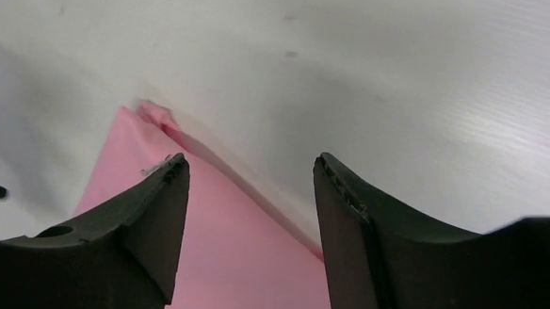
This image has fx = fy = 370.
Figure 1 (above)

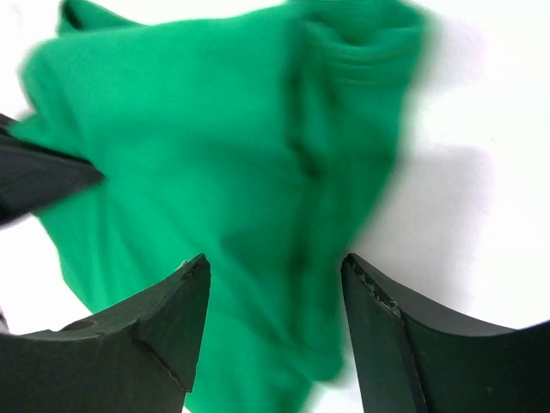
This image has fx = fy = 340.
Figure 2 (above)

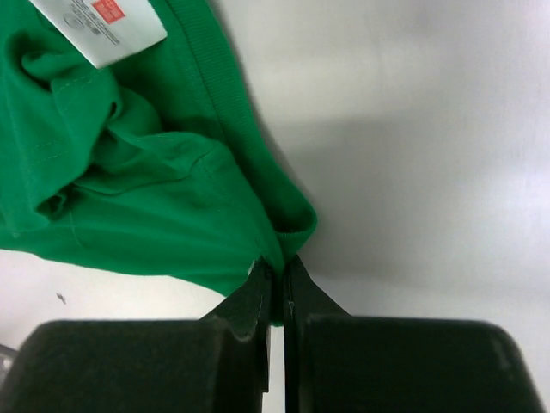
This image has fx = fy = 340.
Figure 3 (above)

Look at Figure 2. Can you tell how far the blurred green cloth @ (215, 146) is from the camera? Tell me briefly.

About 16.4 cm from the camera.

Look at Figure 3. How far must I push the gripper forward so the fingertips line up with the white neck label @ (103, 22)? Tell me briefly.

4.3 cm ahead.

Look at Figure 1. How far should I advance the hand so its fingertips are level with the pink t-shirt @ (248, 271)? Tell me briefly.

The pink t-shirt @ (248, 271): 1.6 cm.

